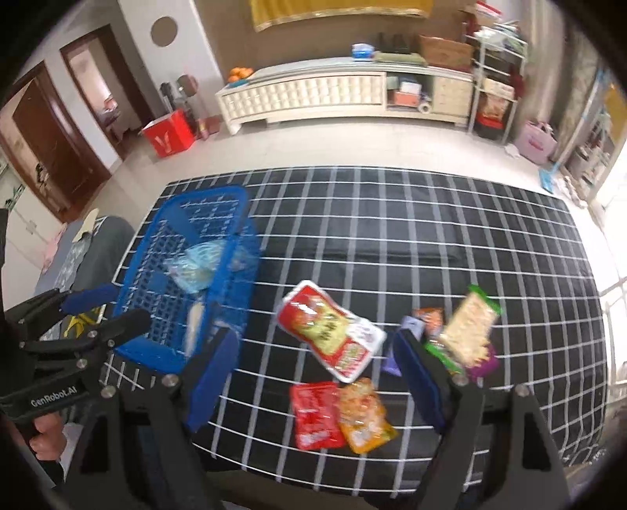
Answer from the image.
[INFO] farther item, the white cabinet at (314, 94) vs the small red packet at (314, 416): The white cabinet.
[INFO] the large red-and-yellow packet at (333, 334) width (real): 7.3 centimeters.
[INFO] farther of the table at (431, 243) and the green-edged cracker pack at (470, 330): The table.
[INFO] the large red-and-yellow packet at (333, 334) camera range: 29.9 centimeters.
